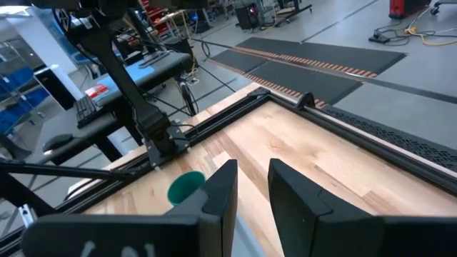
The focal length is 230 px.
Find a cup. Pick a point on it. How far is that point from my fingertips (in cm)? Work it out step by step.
Where the fingertips would meet: pixel (253, 169), depth: about 10.9 cm
Cup: pixel (184, 185), depth: about 47.5 cm
Ahead = object depth - fingertip depth = 47.5 - 10.9 = 36.6 cm
Right of the fingertips: about -10.6 cm
Down from the fingertips: about 9.7 cm
Straight-line distance = sqrt(ahead^2 + right^2 + down^2) = sqrt(36.6^2 + (-10.6)^2 + 9.7^2) = 39.3 cm
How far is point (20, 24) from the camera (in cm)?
441.4
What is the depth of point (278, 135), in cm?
64.1
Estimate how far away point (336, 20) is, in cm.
444.1
